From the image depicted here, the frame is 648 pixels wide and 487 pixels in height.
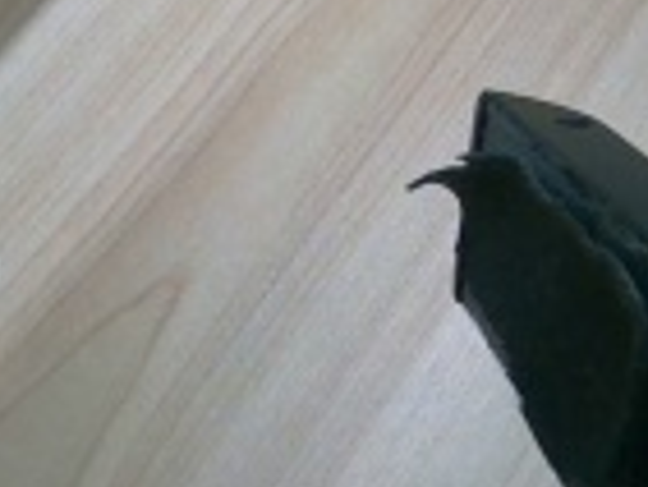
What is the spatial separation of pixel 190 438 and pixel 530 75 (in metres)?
0.097

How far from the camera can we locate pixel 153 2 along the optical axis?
0.605 feet

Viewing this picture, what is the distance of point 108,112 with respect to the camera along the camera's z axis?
177mm

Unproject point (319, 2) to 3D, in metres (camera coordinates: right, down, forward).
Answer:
(-0.001, -0.047, 0.194)

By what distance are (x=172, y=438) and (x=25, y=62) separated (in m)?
0.072

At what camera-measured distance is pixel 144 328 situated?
17.1 centimetres

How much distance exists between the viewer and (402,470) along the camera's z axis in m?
0.179

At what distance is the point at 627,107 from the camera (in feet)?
0.681

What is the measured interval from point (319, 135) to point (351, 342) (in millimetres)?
39

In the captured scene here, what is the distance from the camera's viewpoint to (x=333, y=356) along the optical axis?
0.180 m

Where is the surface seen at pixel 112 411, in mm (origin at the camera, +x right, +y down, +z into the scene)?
(-36, 28, 167)

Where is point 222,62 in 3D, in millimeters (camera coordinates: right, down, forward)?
(-19, -34, 186)

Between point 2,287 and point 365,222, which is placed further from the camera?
point 365,222

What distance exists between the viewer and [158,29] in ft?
0.602

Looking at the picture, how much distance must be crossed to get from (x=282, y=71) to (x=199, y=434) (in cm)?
6.9

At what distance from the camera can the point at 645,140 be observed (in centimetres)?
20.7

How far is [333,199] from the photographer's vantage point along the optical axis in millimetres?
186

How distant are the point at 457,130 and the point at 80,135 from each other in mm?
72

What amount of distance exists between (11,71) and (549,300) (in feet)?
0.377
